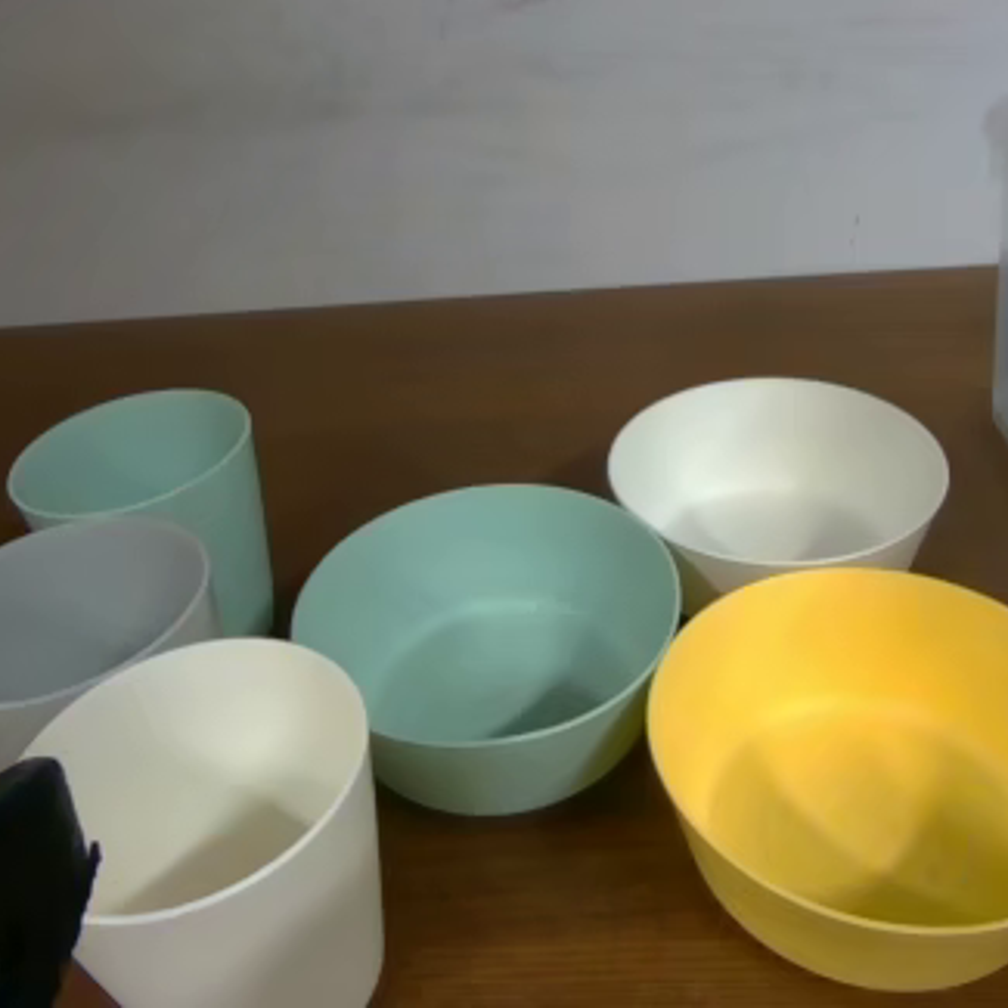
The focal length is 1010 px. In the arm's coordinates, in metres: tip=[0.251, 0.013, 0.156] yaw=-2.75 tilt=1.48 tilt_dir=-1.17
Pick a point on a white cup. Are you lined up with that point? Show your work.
White cup: at (85, 600)
Spot straight below the gripper: below the image
Gap right in the image ≈ -0.154 m
Gap up in the image ≈ 0.167 m
Image right, in the arm's axes = (cos(yaw), sin(yaw)) = (cos(-2.75), sin(-2.75)) = (-0.924, -0.382)
Image up, in the arm's axes = (-sin(yaw), cos(yaw)) = (0.382, -0.924)
Move = gap right * image right + gap up * image up = -0.154 * (-0.924, -0.382) + 0.167 * (0.382, -0.924) = (0.206, -0.095) m
Target = tip + move = (0.251, 0.013) + (0.206, -0.095) = (0.457, -0.082) m
Distance to move = sqrt(0.206^2 + (-0.095)^2) = 0.227 m
Lined up (within 0.02 m)? 0.227 >= 0.02, so no
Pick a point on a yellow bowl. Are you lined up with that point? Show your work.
Yellow bowl: at (869, 711)
Spot straight below the gripper: below the image
Gap right in the image ≈ 0.081 m
Gap up in the image ≈ 0.163 m
Image right, in the arm's axes = (cos(yaw), sin(yaw)) = (cos(-2.75), sin(-2.75)) = (-0.924, -0.382)
Image up, in the arm's axes = (-sin(yaw), cos(yaw)) = (0.382, -0.924)
Move = gap right * image right + gap up * image up = 0.081 * (-0.924, -0.382) + 0.163 * (0.382, -0.924) = (-0.013, -0.182) m
Target = tip + move = (0.251, 0.013) + (-0.013, -0.182) = (0.238, -0.169) m
Distance to move = sqrt((-0.013)^2 + (-0.182)^2) = 0.182 m
Lined up (within 0.02 m)? 0.182 >= 0.02, so no
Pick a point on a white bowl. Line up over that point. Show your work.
White bowl: at (780, 476)
Spot straight below the gripper: below the image
Gap right in the image ≈ 0.073 m
Gap up in the image ≈ 0.287 m
Image right, in the arm's axes = (cos(yaw), sin(yaw)) = (cos(-2.75), sin(-2.75)) = (-0.924, -0.382)
Image up, in the arm's axes = (-sin(yaw), cos(yaw)) = (0.382, -0.924)
Move = gap right * image right + gap up * image up = 0.073 * (-0.924, -0.382) + 0.287 * (0.382, -0.924) = (0.042, -0.293) m
Target = tip + move = (0.251, 0.013) + (0.042, -0.293) = (0.293, -0.280) m
Distance to move = sqrt(0.042^2 + (-0.293)^2) = 0.296 m
Lined up to begin with (within 0.02 m)? 0.296 >= 0.02, so no
